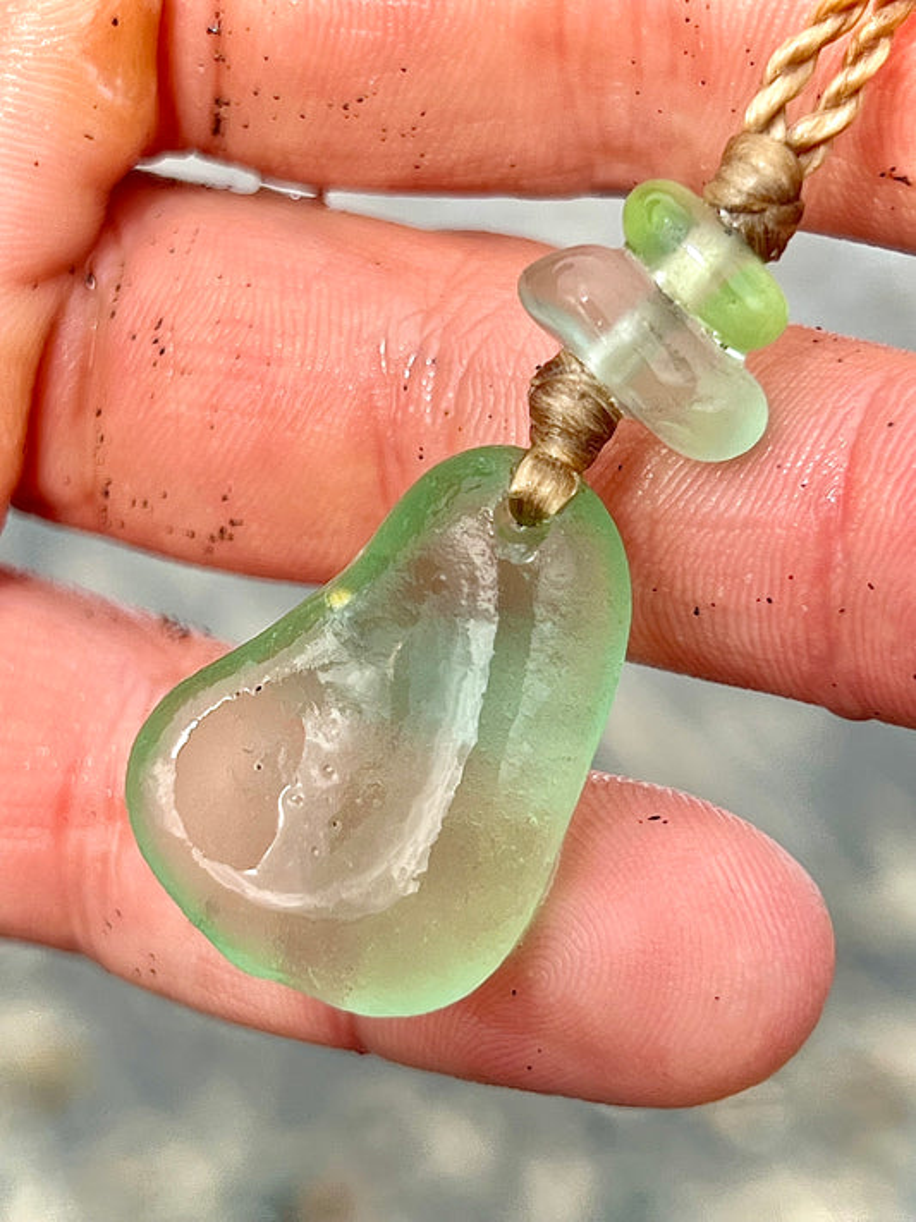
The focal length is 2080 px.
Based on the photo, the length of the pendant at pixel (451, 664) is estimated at 4.6 cm.
